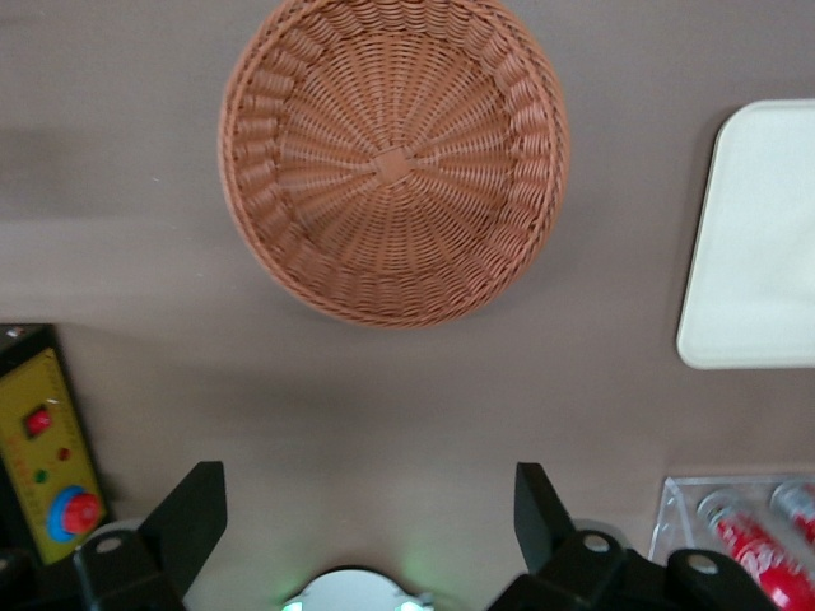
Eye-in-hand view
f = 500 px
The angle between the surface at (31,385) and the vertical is 1 degree.
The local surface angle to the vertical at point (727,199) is 88 degrees.
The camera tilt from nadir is 21 degrees.
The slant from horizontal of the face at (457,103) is 5 degrees.
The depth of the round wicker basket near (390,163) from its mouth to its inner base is 5.1 cm.
